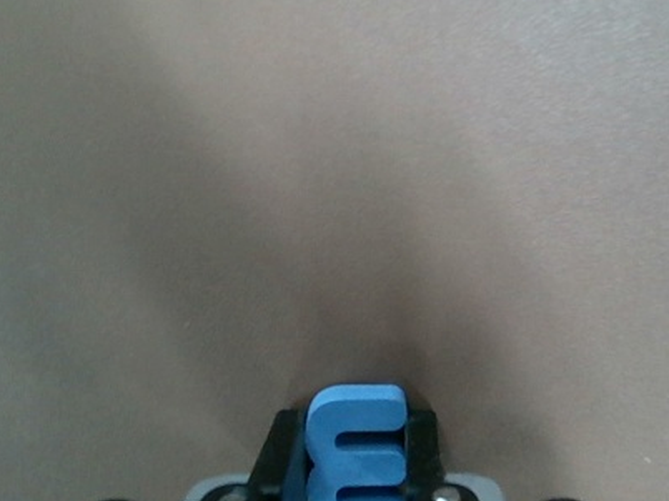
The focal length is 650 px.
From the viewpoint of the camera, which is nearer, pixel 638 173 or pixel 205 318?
pixel 638 173

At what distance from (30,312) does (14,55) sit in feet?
0.20

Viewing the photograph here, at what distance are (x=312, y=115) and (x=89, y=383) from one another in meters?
0.09

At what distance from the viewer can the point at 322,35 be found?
0.470 ft

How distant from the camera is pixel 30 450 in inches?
6.85

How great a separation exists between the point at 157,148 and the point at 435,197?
0.07 m

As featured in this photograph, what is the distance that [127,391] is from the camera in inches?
6.59

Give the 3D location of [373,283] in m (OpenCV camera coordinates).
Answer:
(0.010, 0.008, 0.153)

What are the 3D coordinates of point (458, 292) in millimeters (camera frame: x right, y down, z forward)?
(29, 10, 151)

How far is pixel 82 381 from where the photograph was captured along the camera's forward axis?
168 millimetres

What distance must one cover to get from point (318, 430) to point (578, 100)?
96 mm

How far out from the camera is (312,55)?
0.14 meters

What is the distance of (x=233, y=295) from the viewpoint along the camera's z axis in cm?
15.8

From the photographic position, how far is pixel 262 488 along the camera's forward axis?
0.13 metres

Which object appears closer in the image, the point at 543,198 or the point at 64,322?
the point at 543,198

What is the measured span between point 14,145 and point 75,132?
0.051 feet

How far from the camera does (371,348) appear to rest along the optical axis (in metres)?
0.16

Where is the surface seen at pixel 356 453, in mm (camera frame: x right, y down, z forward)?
(5, 46, 151)

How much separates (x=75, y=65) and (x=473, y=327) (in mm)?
111

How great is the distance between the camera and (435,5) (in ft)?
0.45
